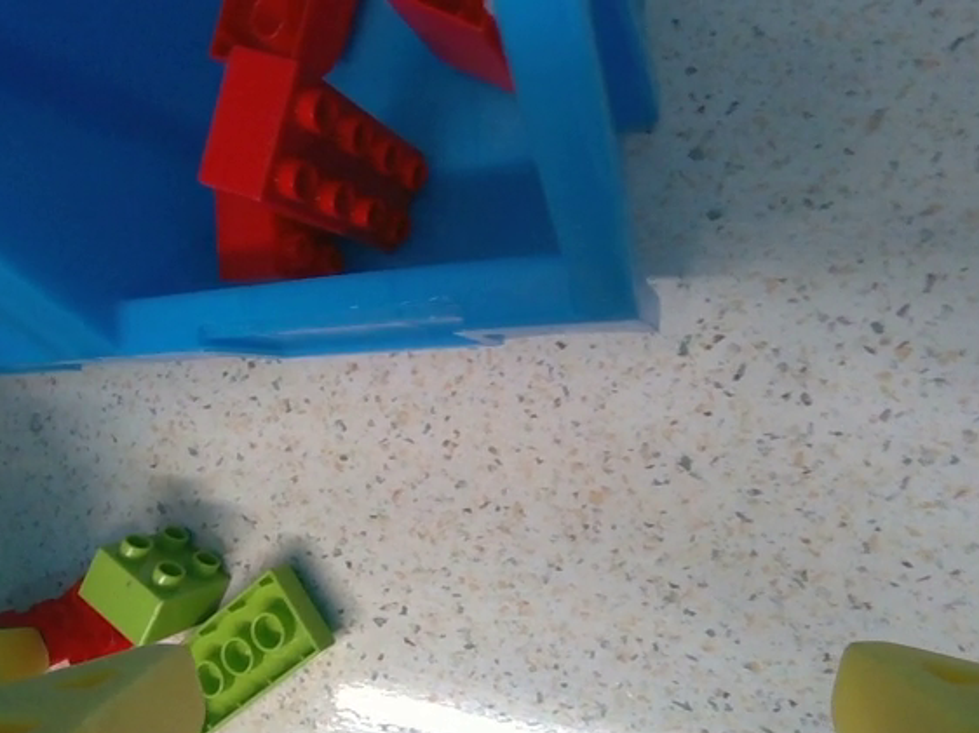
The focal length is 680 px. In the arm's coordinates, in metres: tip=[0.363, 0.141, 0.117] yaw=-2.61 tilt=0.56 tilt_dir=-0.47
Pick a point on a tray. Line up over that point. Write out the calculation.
Tray: at (380, 314)
Where the gripper would land: (634, 548)
Error right in the image ≈ -0.049 m
Error up in the image ≈ 0.061 m
Image right, in the arm's axes = (cos(yaw), sin(yaw)) = (cos(-2.61), sin(-2.61)) = (-0.862, -0.507)
Image up, in the arm's axes = (-sin(yaw), cos(yaw)) = (0.507, -0.862)
Move = error right × image right + error up × image up = -0.049 × (-0.862, -0.507) + 0.061 × (0.507, -0.862) = (0.073, -0.028) m
Goal = tip + move = (0.363, 0.141) + (0.073, -0.028) = (0.436, 0.113) m
Distance to move = √(0.073² + (-0.028)²) = 0.078 m
Already lined up (within 0.02 m)? 0.078 ≥ 0.02, so no
